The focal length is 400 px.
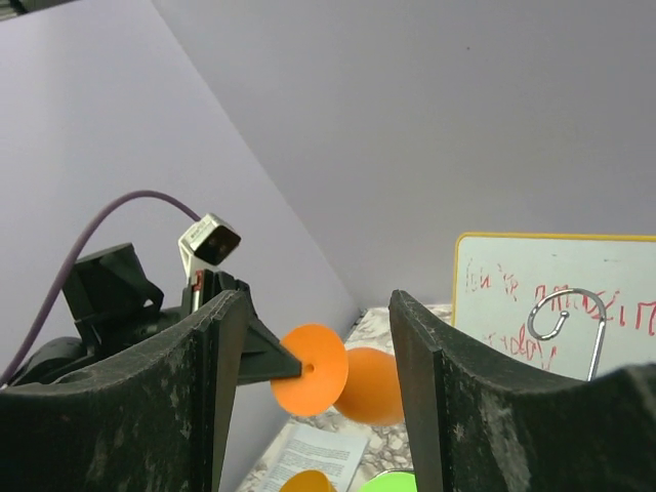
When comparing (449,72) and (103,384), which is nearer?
(103,384)

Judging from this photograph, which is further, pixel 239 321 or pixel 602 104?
pixel 602 104

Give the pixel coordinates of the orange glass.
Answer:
(313, 369)

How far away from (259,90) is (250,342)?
64.0 cm

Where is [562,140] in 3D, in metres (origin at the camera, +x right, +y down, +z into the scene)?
(0.339, -0.158, 0.583)

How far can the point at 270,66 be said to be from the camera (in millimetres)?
781

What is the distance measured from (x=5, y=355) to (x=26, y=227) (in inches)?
8.03

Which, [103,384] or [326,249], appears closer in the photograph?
[103,384]

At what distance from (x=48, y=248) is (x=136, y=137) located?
26.8cm

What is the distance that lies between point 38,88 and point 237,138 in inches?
15.30

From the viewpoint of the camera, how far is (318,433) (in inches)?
31.55

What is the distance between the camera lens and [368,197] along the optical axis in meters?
0.863

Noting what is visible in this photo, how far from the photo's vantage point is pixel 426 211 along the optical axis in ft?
2.638

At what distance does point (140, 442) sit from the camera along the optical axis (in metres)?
0.069

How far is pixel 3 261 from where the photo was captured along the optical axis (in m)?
0.627

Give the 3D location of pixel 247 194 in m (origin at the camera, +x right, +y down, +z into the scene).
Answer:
(-0.198, -0.130, 0.952)

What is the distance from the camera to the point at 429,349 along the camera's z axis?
8.9cm

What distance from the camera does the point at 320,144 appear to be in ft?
2.764
